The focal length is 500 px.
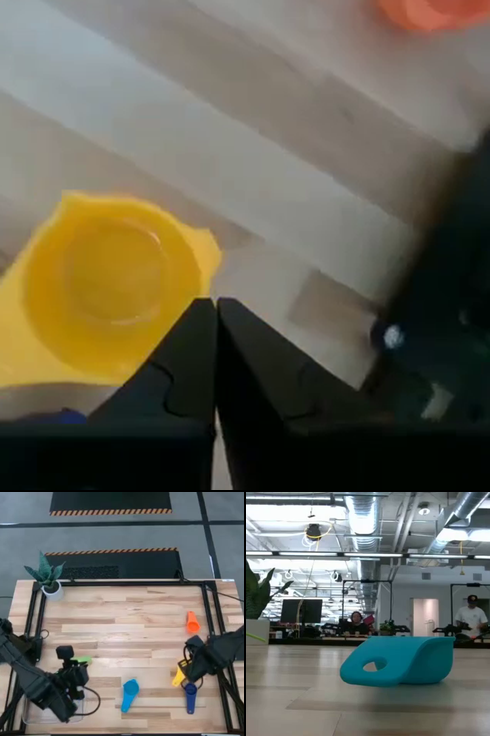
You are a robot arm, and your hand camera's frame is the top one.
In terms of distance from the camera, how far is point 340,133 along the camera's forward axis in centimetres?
26.2

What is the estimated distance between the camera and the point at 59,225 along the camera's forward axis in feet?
0.650

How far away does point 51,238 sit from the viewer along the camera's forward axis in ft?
0.652

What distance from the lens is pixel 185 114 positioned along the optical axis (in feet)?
0.778

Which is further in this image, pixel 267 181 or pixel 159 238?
pixel 267 181

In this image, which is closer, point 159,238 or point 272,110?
point 159,238

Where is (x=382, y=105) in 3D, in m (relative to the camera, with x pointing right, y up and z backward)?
(0.069, 0.072, -0.266)

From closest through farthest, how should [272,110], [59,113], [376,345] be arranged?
[59,113]
[272,110]
[376,345]

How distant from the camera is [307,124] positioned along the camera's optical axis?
0.839ft

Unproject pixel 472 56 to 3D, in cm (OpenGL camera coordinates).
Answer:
(11.7, 9.9, -27.6)

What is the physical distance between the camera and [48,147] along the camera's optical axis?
0.221 m

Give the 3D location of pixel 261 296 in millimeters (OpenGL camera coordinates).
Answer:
(7, -27, -263)

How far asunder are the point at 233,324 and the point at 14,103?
0.589 feet

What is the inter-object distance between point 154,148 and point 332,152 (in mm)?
91

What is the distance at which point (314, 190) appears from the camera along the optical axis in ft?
0.861

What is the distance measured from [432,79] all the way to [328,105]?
0.058 metres

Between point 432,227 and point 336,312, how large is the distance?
0.068 m

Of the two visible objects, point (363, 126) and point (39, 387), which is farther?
point (363, 126)

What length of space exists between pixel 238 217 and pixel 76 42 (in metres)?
0.114

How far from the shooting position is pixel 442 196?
0.283m

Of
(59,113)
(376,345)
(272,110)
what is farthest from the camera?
(376,345)

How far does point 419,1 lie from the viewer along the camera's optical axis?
0.236 meters

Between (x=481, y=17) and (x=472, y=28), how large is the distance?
30 mm
